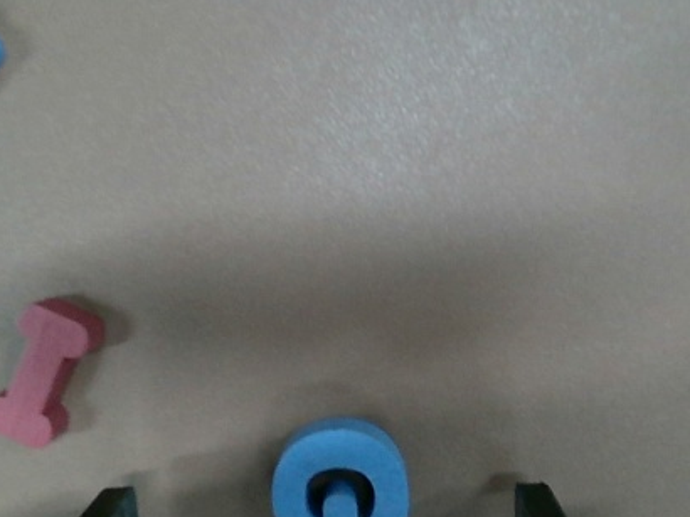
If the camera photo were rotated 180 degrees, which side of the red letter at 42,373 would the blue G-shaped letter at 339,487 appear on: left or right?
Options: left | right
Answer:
left
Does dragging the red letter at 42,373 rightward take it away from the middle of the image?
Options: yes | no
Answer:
no
